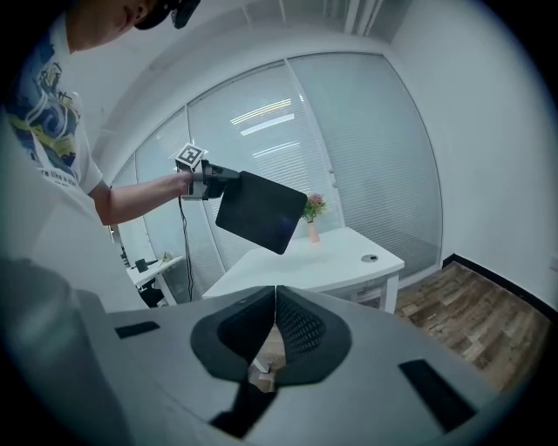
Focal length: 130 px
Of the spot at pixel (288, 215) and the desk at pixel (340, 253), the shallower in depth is the spot at pixel (288, 215).
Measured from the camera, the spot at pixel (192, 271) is 50.1 inches away.
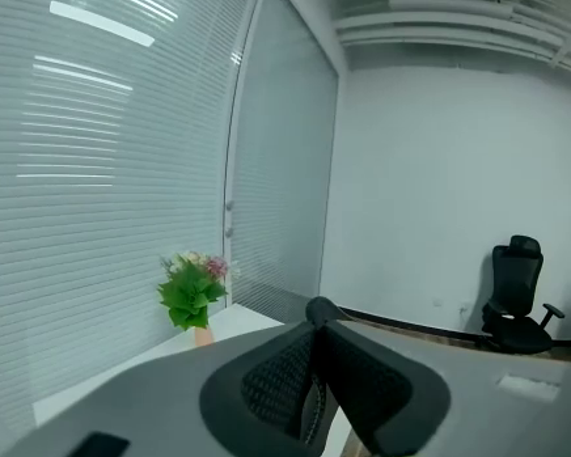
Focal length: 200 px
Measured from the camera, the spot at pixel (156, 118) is 19.9 inches away.
